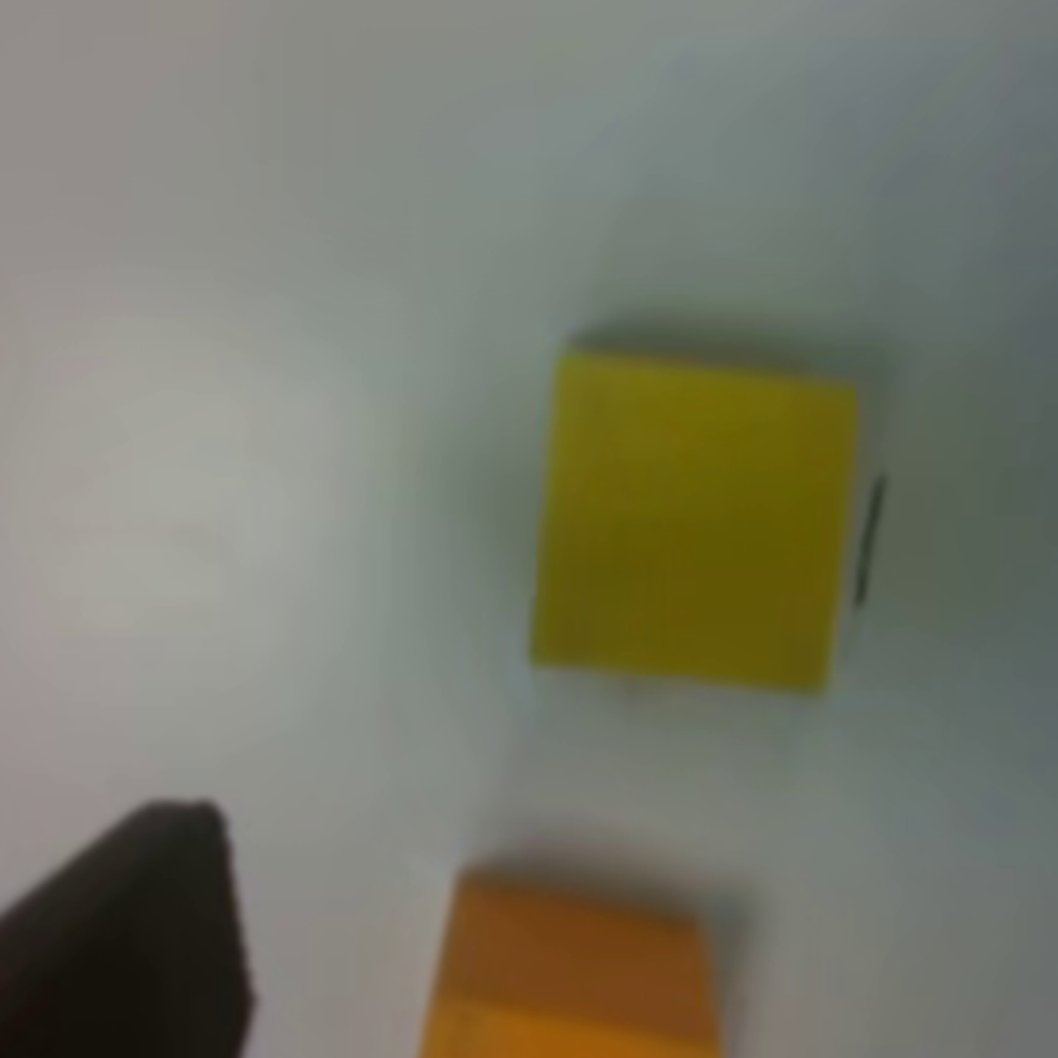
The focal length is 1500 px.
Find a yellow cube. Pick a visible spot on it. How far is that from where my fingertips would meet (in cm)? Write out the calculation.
Where the fingertips would meet: pixel (749, 872), depth ~ 12.0 cm
Yellow cube: pixel (697, 522), depth ~ 19.2 cm
Ahead = object depth - fingertip depth = 19.2 - 12.0 = 7.2 cm
Right of the fingertips ~ -0.4 cm
Down from the fingertips ~ -2.6 cm
Distance = sqrt(ahead**2 + right**2 + down**2) = sqrt(7.2**2 + (-0.4)**2 + (-2.6)**2) = 7.7 cm
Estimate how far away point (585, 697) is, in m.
0.231
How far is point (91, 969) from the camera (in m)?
0.094
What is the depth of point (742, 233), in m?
0.226
